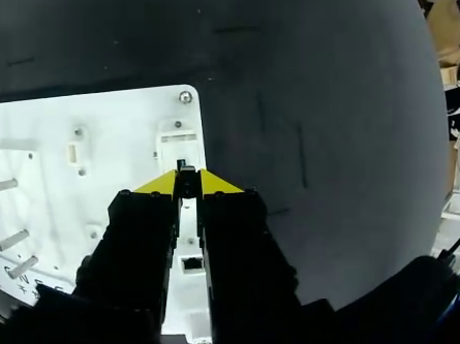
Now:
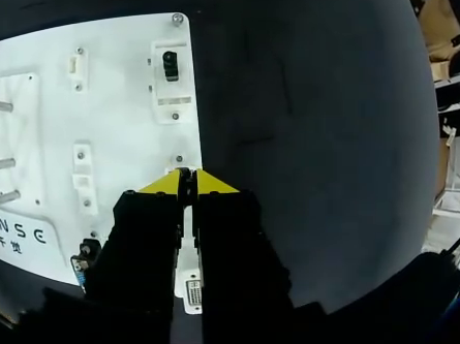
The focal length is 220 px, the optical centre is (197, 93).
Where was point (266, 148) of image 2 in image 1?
[279, 222]
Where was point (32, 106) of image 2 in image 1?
[37, 185]
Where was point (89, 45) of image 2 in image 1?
[89, 125]
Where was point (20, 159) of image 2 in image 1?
[33, 232]
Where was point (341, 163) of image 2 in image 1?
[352, 222]
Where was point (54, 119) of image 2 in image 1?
[62, 199]
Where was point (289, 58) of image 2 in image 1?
[309, 127]
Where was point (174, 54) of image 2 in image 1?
[184, 160]
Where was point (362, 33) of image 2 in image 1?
[383, 80]
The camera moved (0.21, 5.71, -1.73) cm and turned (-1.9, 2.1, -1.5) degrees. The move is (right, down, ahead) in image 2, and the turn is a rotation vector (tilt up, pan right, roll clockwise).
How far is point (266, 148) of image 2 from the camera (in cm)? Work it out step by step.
Same point in image 1: (279, 222)
Lens distortion: too large to triangulate
Depth ≈ 17.1 cm
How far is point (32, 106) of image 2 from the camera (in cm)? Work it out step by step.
Same point in image 1: (37, 185)
Lens distortion: too large to triangulate
Depth ≈ 14.9 cm
